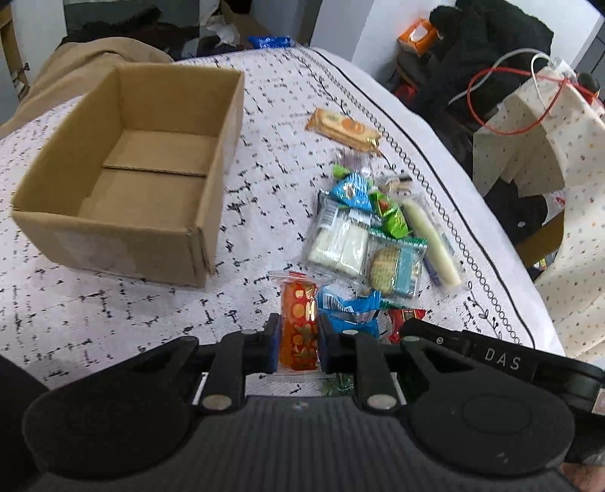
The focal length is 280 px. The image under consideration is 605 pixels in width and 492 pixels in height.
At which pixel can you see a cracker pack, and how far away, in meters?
(395, 263), 0.256 meters

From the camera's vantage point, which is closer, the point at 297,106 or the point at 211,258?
the point at 211,258

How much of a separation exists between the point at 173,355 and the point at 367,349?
0.063m

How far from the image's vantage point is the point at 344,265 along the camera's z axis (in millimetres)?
245

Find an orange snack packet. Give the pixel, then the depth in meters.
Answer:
(299, 322), 0.131 meters

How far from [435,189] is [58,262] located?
0.445 meters

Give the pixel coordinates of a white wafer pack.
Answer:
(340, 238)

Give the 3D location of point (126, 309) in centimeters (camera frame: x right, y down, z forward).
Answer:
(-15.0, 5.0, 20.6)

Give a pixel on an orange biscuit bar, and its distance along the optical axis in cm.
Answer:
(346,129), 33.3 cm

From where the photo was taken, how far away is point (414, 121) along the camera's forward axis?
405mm

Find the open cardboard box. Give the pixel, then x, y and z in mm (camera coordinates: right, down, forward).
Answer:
(136,170), at (-179, -89, 263)

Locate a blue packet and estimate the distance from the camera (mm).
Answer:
(350, 307), 232 mm

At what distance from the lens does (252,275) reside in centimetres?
24.8

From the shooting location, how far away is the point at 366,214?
0.880ft

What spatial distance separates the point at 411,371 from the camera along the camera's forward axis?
77mm

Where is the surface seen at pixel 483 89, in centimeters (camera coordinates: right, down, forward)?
(49.6, -43.7, 54.1)

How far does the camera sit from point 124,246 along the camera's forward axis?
15.5 centimetres

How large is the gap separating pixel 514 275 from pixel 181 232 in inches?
16.40

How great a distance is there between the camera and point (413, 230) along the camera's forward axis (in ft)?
0.974

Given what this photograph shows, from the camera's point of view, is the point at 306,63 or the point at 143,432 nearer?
the point at 143,432

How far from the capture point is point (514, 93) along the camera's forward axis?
1.061 feet

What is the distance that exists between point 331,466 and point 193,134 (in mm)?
348

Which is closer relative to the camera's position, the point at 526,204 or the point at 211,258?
the point at 211,258
